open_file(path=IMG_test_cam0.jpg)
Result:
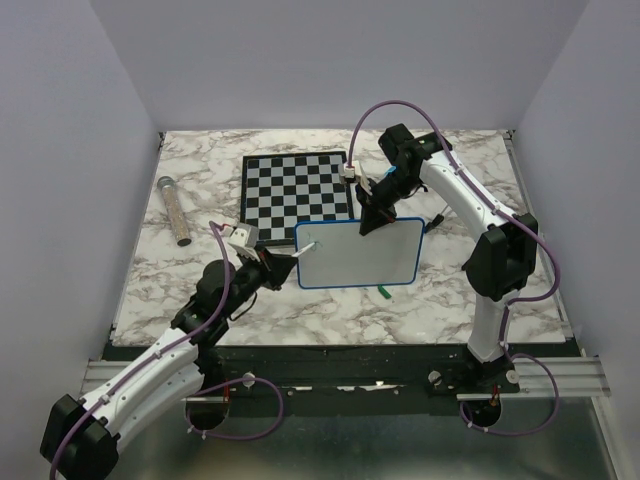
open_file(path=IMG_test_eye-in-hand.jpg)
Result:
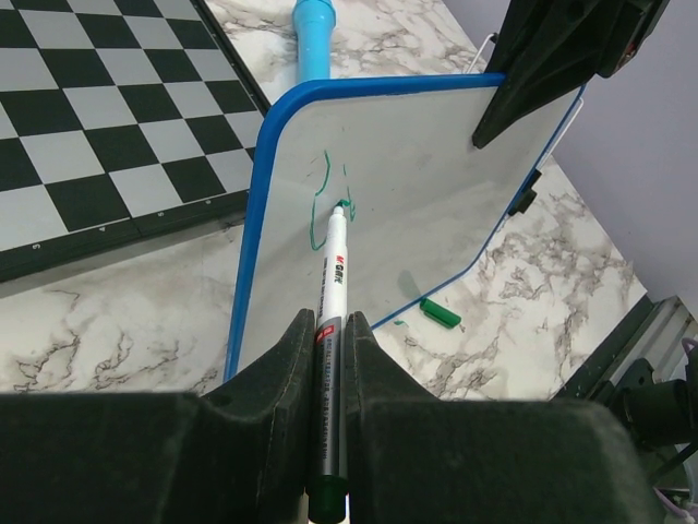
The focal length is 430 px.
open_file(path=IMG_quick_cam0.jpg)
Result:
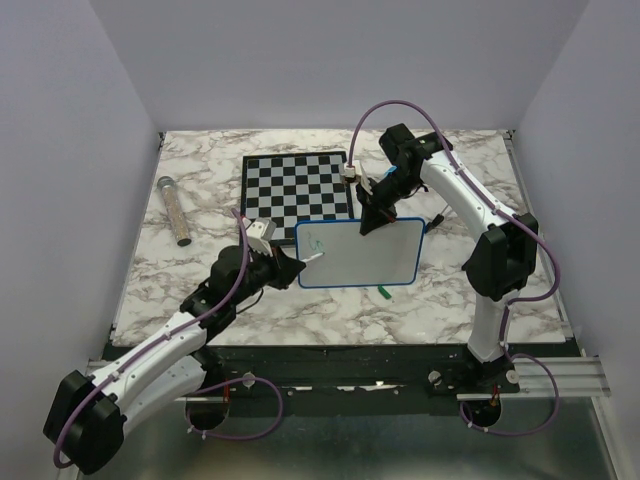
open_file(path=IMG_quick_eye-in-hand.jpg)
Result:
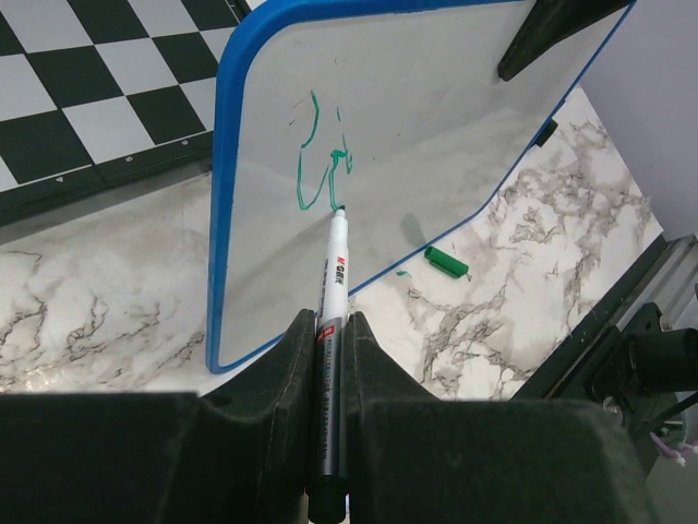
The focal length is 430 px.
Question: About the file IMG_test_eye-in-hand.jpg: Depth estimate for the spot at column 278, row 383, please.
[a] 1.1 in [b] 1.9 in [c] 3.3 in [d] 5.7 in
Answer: c

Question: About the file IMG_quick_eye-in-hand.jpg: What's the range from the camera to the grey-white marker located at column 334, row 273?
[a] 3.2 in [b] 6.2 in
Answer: b

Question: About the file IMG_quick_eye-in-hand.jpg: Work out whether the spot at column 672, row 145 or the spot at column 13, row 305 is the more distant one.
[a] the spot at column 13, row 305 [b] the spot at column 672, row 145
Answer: b

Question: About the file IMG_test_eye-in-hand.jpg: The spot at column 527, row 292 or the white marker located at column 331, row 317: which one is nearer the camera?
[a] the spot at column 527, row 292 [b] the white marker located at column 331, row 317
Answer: b

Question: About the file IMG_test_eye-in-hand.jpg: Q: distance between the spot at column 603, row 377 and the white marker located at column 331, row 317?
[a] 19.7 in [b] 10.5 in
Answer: a

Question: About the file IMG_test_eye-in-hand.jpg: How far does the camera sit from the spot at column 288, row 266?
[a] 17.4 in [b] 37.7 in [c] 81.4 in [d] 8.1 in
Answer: d

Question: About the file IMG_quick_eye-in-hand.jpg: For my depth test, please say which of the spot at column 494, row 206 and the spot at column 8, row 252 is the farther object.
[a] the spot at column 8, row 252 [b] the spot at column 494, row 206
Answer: b

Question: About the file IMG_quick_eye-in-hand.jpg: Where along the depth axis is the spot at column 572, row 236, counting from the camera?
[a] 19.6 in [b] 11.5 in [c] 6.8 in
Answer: a

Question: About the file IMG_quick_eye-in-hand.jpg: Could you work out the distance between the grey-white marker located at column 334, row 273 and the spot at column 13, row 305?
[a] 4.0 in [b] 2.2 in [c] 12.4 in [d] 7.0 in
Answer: d

